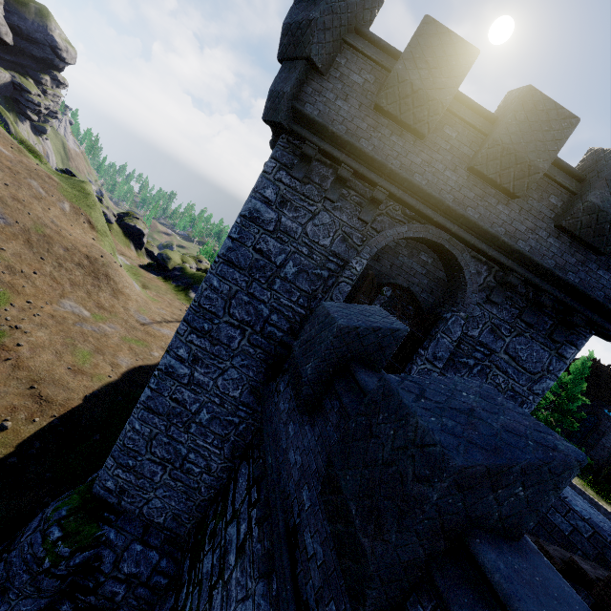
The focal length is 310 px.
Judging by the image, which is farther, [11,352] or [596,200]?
[11,352]

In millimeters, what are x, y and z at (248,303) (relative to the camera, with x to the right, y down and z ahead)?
(-1541, -65, 8289)

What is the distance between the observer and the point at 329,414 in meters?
5.05

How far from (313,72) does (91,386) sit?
56.8 ft

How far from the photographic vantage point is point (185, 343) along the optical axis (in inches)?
336

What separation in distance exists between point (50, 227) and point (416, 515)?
33006mm

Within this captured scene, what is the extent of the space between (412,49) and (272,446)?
8.63m

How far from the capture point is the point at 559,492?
2.65 meters

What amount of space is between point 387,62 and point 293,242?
4.43m

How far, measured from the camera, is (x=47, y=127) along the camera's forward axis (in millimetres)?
79375

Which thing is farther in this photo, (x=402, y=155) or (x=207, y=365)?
(x=207, y=365)

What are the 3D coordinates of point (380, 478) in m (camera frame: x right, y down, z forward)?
(0.70, 1.62, 2.86)

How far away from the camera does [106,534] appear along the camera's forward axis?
29.3 feet

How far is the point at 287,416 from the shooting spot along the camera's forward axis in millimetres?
6371

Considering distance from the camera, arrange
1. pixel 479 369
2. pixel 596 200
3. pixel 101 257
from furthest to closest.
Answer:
pixel 101 257, pixel 479 369, pixel 596 200

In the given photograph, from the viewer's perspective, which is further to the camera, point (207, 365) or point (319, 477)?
point (207, 365)

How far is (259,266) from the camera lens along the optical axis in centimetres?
812

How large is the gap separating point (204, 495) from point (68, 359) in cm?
1263

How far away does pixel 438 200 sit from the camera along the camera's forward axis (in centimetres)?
722

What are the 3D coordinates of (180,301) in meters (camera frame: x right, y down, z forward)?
(-14.68, -0.51, 36.00)

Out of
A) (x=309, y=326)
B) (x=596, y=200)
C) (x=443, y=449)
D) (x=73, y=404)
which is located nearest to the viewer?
(x=443, y=449)

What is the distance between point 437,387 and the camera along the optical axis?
3.43 meters

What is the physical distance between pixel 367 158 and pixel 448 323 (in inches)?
187
